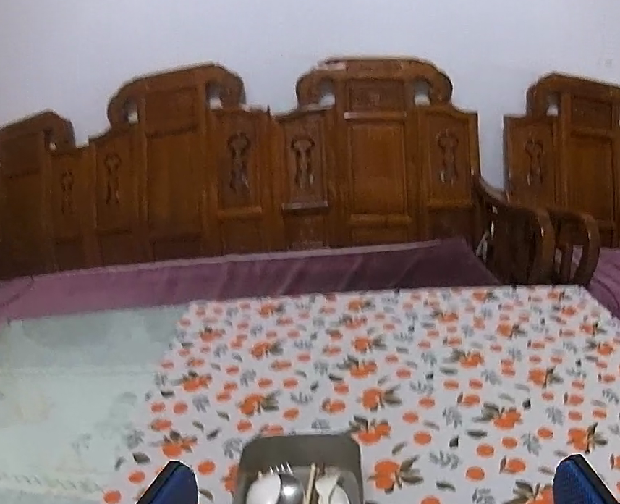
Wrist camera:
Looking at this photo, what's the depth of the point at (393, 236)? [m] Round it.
Approximately 1.48 m.
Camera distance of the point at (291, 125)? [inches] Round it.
It's about 58 in away.
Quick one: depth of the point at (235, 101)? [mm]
The camera is 1486 mm from the point at (235, 101).
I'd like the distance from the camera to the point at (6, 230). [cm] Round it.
I'd estimate 158 cm.
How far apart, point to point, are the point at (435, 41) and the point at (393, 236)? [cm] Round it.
It comes to 72 cm.
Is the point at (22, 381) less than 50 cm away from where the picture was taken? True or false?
false
